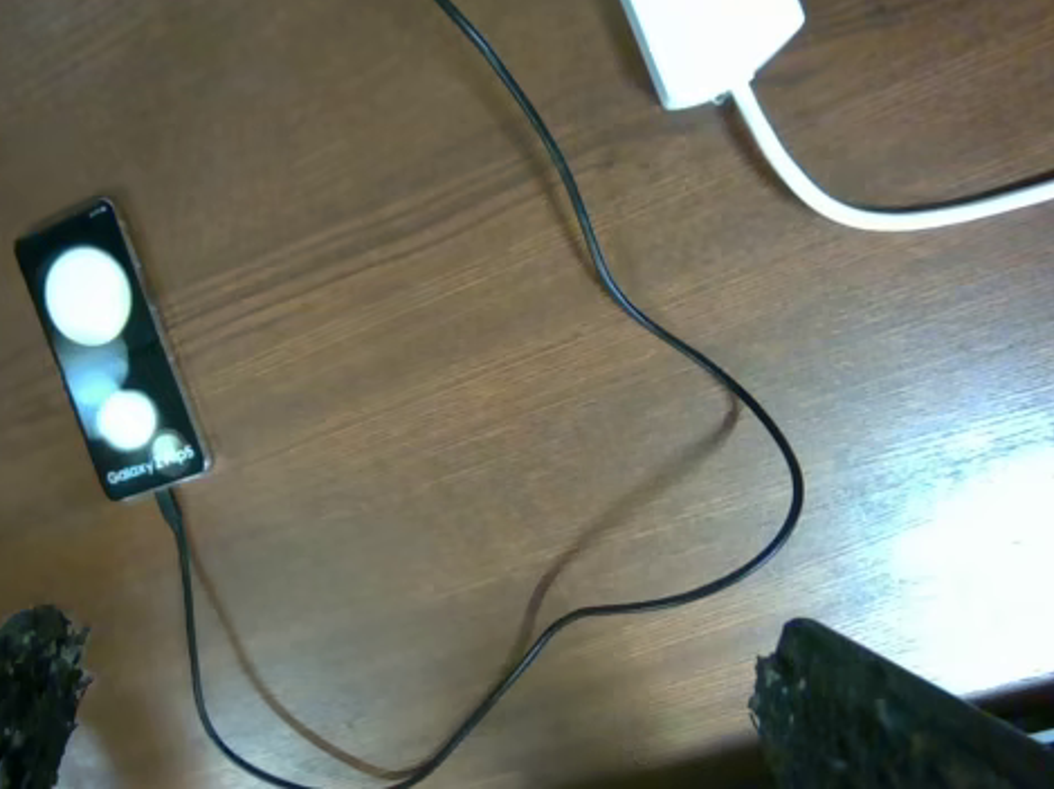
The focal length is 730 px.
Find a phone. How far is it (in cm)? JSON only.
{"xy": [97, 313], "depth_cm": 42.1}
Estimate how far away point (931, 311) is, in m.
0.342
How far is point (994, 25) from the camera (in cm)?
32.6
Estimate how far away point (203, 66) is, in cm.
39.9
